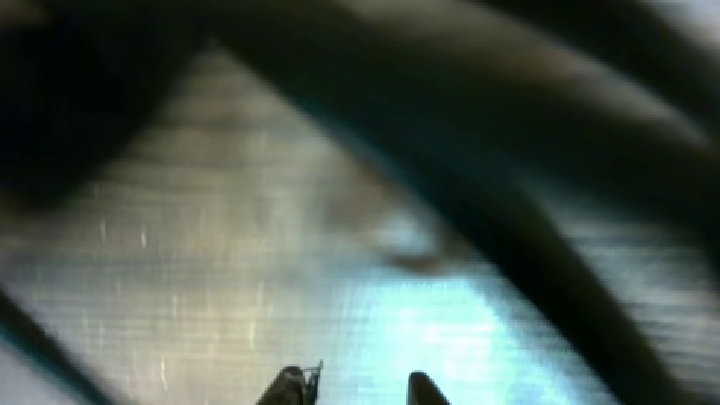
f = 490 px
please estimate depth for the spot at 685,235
around 104 millimeters
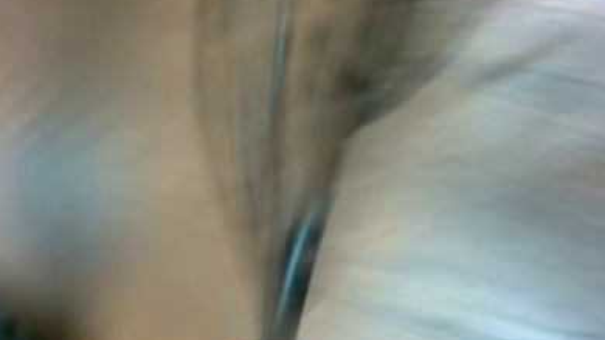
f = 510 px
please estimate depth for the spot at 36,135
around 374 millimeters
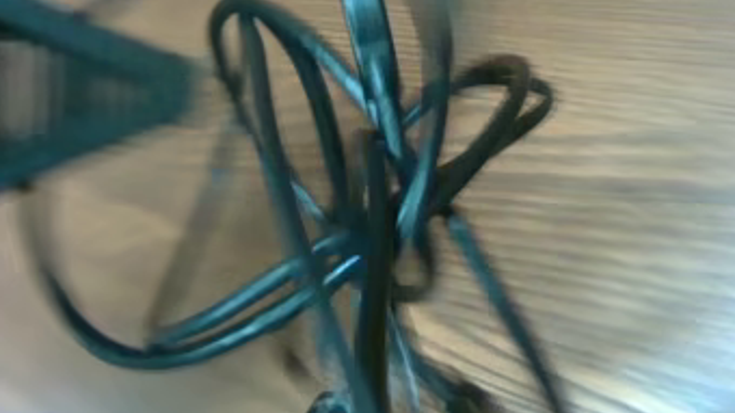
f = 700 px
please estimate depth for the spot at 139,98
around 194 millimeters
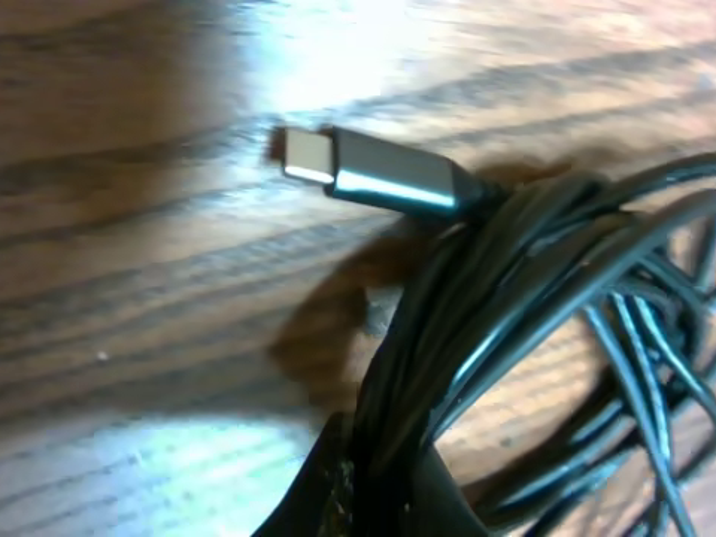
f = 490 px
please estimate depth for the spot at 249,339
around 87 millimeters
